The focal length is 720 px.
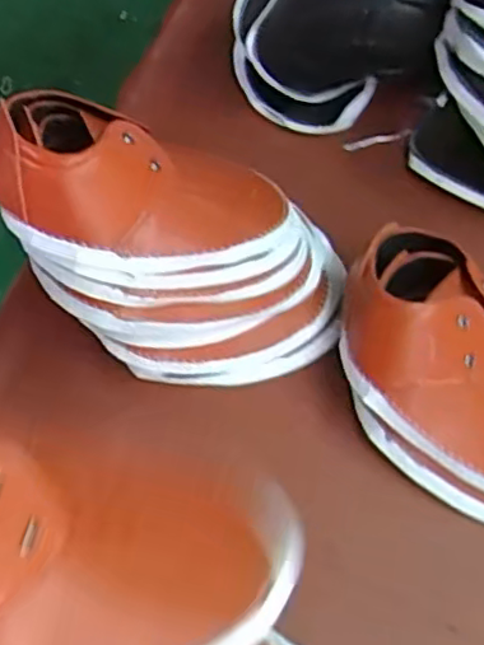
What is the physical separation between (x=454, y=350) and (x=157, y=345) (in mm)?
226

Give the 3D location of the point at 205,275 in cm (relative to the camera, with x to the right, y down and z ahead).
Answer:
(-2.8, -3.7, 54.1)

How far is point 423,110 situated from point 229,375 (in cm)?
40.1

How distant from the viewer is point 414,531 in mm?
592

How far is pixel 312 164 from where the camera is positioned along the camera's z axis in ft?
2.636

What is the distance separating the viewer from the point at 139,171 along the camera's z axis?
51.5 cm

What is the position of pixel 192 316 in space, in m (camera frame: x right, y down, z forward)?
(-0.038, -0.006, 0.557)

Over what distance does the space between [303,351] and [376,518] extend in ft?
0.463

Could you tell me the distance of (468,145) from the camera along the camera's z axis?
771mm

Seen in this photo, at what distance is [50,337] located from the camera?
585mm

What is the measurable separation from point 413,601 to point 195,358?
0.769 ft

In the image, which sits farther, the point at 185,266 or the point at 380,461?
the point at 380,461

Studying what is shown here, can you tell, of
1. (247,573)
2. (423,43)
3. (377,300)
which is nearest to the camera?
(247,573)

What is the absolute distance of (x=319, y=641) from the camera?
0.546m

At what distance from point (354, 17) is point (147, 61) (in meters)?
0.240

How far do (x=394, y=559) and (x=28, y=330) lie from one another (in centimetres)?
33.1

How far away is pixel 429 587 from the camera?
0.574 m

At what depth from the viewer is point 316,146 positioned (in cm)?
80.1

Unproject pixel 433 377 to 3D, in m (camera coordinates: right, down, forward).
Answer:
(0.143, 0.038, 0.577)

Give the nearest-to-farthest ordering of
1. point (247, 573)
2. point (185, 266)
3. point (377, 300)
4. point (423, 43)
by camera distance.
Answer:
point (247, 573) < point (185, 266) < point (377, 300) < point (423, 43)

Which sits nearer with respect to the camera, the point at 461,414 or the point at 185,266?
the point at 185,266

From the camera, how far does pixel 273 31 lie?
0.699 metres

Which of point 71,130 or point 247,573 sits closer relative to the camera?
point 247,573
